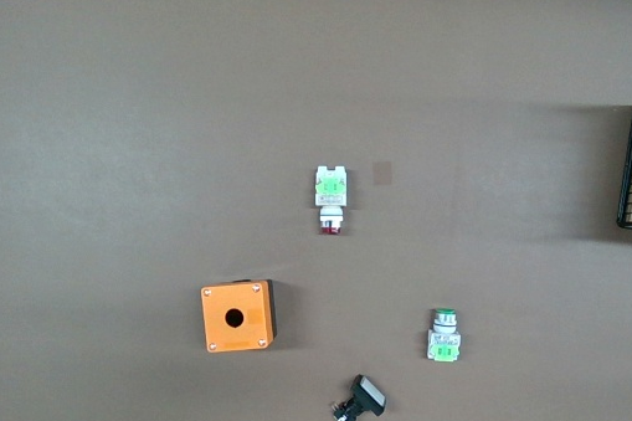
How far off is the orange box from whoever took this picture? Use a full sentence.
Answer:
The picture puts the orange box at a depth of 0.565 m.
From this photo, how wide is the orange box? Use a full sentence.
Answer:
The real-world width of the orange box is close to 0.080 m.
